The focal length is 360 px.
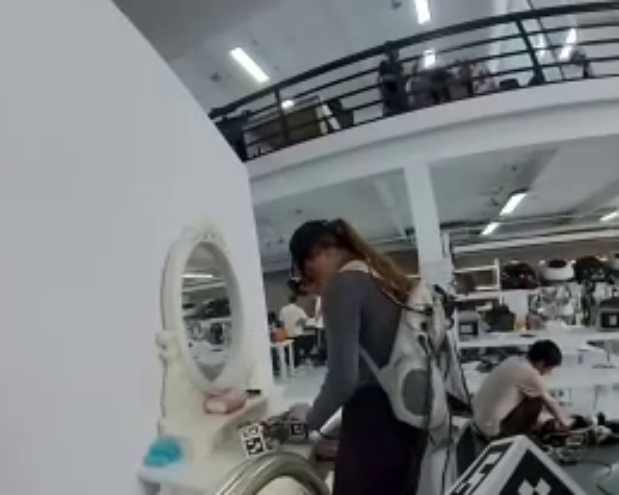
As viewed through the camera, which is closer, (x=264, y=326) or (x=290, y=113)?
(x=264, y=326)

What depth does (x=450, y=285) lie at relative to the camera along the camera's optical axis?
136.66 inches

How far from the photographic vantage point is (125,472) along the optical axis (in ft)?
2.776

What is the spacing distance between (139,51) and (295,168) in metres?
2.758

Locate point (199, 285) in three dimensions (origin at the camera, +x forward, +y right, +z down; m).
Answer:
(1.525, -0.466, 0.159)

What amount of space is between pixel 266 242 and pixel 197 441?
4.014m

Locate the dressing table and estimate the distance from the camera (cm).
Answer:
(194,467), 96.2 cm

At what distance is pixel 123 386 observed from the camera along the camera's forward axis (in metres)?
0.924

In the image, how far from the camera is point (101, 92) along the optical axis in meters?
1.119

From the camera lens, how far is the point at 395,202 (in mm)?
4684

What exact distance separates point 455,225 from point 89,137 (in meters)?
4.798

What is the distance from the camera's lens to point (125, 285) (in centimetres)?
103.4

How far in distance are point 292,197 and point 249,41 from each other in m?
2.087

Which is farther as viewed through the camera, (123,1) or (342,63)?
(342,63)

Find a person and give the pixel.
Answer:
(362,362)

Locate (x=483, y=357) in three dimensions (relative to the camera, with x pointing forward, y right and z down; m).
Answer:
(3.792, 1.850, 1.037)

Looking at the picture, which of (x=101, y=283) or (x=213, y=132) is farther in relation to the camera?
(x=213, y=132)

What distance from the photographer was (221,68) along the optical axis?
15.108ft

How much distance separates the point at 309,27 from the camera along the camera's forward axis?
446.5 centimetres
